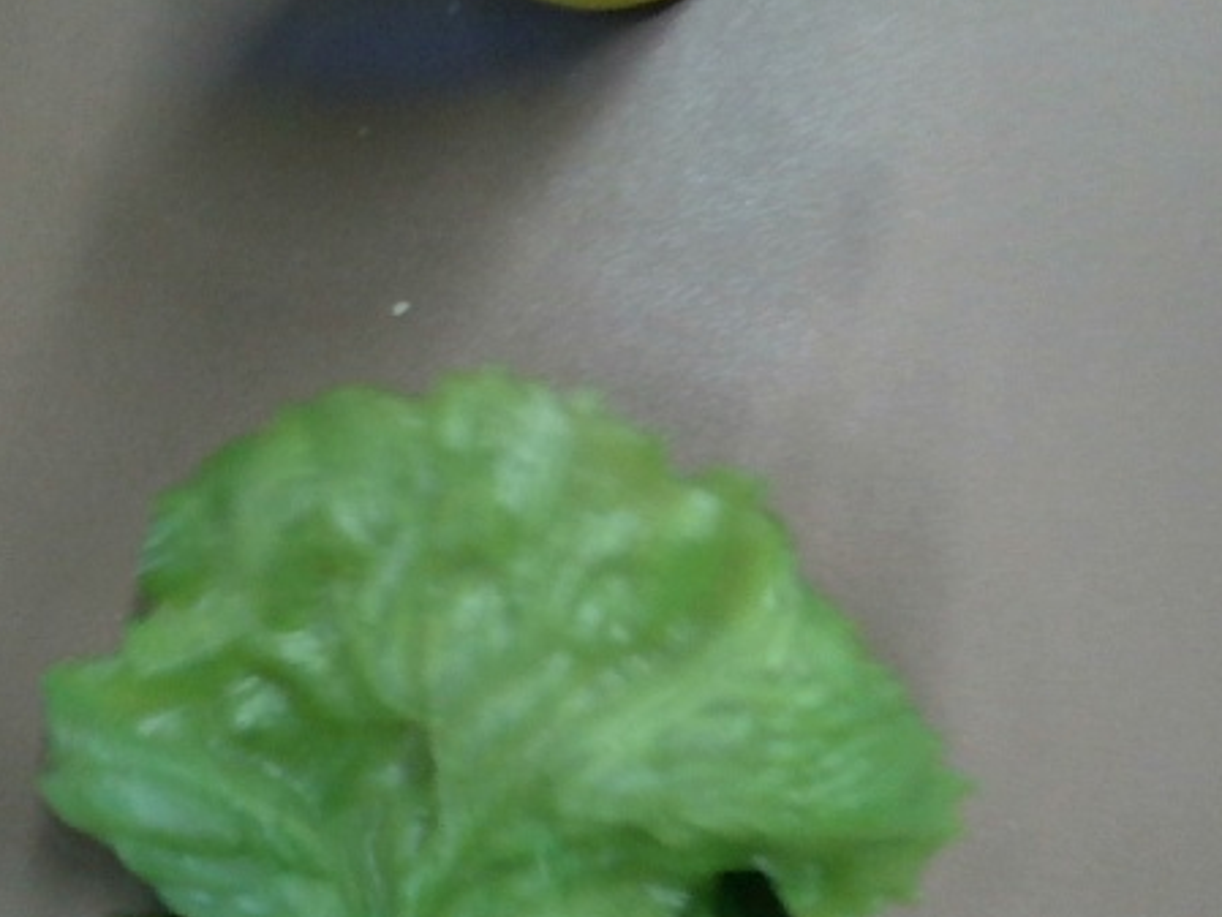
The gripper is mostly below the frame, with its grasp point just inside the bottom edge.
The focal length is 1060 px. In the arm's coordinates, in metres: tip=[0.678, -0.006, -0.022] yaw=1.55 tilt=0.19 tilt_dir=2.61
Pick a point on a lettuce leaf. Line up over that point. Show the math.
Lettuce leaf: pixel (474, 678)
Going straight down, the gripper lands at: (487, 910)
Gap right in the image: about -0.002 m
Gap up in the image: about 0.039 m
Image right, in the arm's axes = (cos(yaw), sin(yaw)) = (cos(1.55), sin(1.55)) = (0.021, 1.000)
Image up, in the arm's axes = (-sin(yaw), cos(yaw)) = (-1.000, 0.021)
Move = gap right * image right + gap up * image up = -0.002 * (0.021, 1.000) + 0.039 * (-1.000, 0.021) = (-0.039, -0.001) m
Target = tip + move = (0.678, -0.006) + (-0.039, -0.001) = (0.639, -0.007) m
Length of the move = sqrt((-0.039)^2 + (-0.001)^2) = 0.039 m
Lined up before the move (within 0.02 m)? 0.039 >= 0.02, so no
